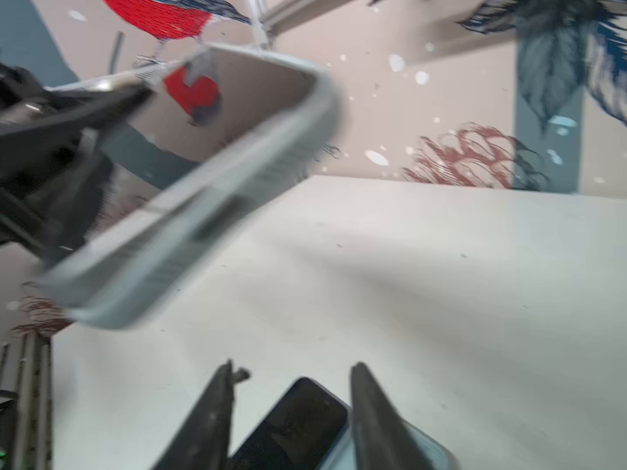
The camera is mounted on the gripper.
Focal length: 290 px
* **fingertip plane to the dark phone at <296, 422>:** 9.7 cm
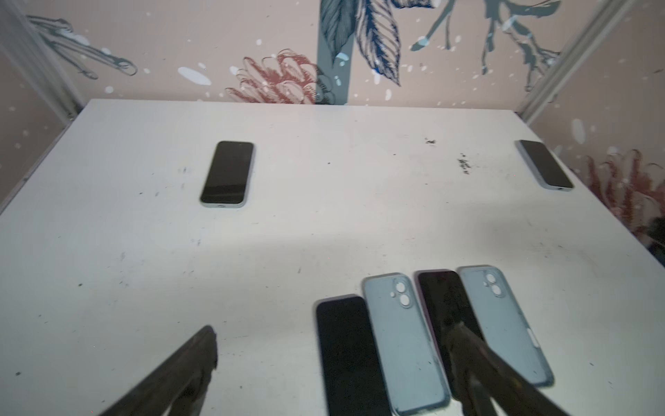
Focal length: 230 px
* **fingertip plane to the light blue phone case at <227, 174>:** 34.2 cm
